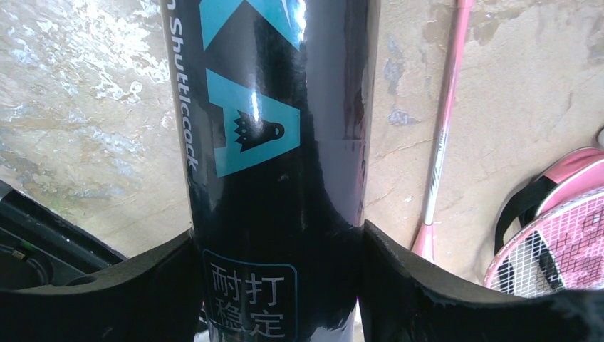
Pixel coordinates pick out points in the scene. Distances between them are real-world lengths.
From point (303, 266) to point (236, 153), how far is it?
4.3cm

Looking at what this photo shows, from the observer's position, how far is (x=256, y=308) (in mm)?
105

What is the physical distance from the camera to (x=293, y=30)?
0.255ft

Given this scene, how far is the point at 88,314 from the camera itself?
0.189 ft

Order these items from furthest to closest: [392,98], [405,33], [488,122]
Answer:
[488,122] → [392,98] → [405,33]

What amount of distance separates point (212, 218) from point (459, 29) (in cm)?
20.5

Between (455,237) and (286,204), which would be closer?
(286,204)

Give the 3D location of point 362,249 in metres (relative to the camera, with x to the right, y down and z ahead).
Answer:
(0.022, 0.030, 0.121)

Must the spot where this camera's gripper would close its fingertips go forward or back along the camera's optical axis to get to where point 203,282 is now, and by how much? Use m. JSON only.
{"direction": "back", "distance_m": 0.036}

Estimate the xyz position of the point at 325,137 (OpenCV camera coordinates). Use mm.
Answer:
(5, -11, 91)

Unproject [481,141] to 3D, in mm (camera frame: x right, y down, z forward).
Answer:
(154, -29, 268)

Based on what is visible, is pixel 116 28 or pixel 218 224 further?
pixel 116 28

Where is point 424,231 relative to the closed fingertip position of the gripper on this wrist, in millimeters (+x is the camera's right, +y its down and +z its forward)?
(122, 30, 148)

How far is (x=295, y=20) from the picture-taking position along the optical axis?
0.253 feet

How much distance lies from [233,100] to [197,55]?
0.02m

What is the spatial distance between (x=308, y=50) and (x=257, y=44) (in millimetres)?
13

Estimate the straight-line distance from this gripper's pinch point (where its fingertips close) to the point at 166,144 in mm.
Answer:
116

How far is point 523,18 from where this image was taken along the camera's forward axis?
0.708ft

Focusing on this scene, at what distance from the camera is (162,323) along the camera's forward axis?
0.09 m

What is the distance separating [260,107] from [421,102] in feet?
0.60

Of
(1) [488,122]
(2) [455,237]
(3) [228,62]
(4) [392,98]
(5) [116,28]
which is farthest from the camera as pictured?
(2) [455,237]

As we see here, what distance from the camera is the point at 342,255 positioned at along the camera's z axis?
108mm

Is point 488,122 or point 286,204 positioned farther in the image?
point 488,122

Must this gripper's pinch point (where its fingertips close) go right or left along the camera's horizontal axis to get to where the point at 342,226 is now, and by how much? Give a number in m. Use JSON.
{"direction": "right", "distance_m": 0.020}

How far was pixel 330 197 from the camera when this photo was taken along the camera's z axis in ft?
0.32

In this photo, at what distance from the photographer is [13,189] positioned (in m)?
0.20

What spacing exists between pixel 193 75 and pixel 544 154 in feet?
1.10
